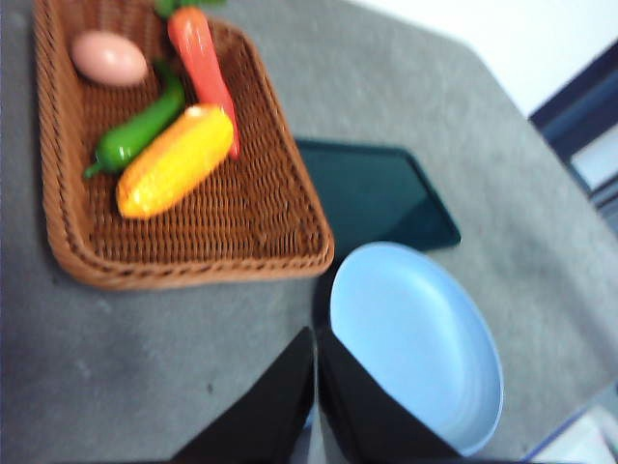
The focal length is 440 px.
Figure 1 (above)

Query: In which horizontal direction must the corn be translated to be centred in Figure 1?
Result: right
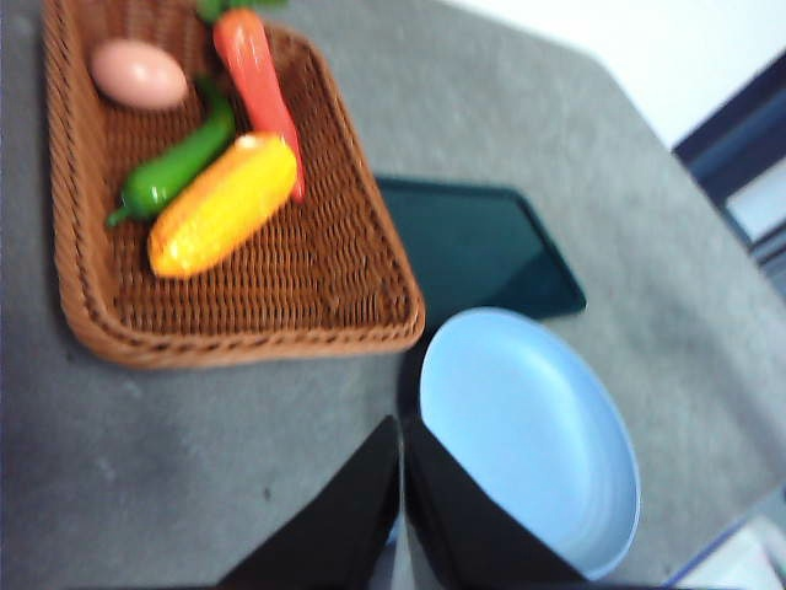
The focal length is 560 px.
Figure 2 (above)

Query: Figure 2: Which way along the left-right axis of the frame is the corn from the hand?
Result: left
